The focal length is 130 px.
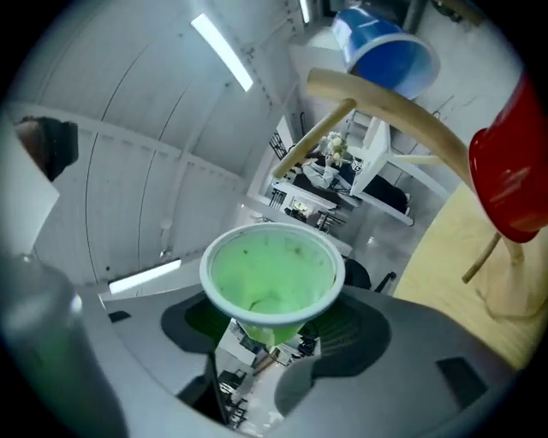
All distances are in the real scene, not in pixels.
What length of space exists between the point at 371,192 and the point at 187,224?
9.412ft

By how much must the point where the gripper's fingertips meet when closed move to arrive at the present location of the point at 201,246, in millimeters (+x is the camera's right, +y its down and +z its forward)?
(-1697, 644, 2739)

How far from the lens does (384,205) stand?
105.2cm

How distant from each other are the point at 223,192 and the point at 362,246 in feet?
9.765

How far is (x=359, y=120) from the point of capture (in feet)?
9.164

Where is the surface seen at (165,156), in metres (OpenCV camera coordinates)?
(-1.390, -0.801, 1.306)

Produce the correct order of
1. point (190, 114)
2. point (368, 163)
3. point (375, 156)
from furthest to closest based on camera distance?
point (190, 114) → point (368, 163) → point (375, 156)

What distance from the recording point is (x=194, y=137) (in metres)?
1.484

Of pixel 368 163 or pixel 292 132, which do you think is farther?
pixel 292 132

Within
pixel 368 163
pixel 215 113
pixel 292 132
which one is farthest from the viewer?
pixel 292 132

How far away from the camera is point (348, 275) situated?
1.047 metres

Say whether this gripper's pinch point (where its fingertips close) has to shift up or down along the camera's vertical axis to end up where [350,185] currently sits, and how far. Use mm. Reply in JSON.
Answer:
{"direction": "up", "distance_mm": 410}

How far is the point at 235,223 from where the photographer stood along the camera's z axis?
3.298 meters

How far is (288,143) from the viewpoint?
4353 mm

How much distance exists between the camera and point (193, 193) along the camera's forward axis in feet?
6.645

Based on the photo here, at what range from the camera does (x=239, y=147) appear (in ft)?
8.153

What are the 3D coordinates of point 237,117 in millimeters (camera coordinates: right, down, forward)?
(-649, -1850, 2003)

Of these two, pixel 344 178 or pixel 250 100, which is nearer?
pixel 344 178

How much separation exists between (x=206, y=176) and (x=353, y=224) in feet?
9.995

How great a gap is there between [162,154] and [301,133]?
4948mm

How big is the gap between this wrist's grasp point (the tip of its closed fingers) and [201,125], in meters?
2.234

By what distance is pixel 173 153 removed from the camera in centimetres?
128.3

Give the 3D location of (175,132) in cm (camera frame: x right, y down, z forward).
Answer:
(-125.5, -111.1, 126.6)

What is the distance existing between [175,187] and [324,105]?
14.647 ft

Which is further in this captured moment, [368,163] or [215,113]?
[215,113]

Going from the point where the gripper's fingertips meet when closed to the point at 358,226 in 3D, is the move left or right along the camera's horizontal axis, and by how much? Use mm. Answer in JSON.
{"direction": "right", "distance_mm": 1814}

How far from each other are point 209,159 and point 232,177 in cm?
62.0
